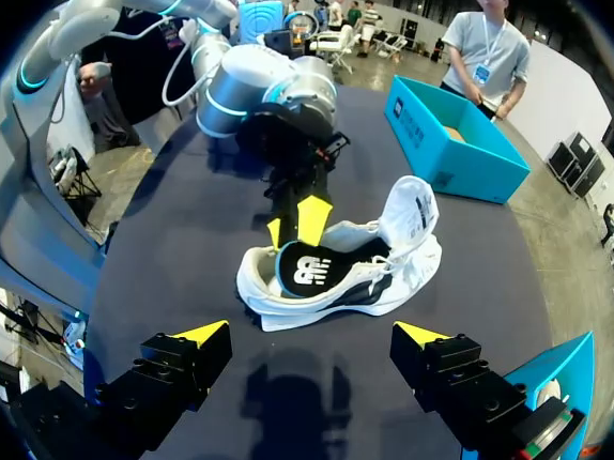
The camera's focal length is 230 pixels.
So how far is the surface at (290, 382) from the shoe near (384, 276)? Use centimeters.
around 17.7 cm
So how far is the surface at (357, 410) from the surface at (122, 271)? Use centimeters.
around 43.8 cm
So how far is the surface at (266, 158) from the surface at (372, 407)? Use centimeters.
around 34.4 cm
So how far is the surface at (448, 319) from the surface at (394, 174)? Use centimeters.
around 31.4 cm
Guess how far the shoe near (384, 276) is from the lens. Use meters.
around 0.247 m
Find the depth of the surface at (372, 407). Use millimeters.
around 216 mm
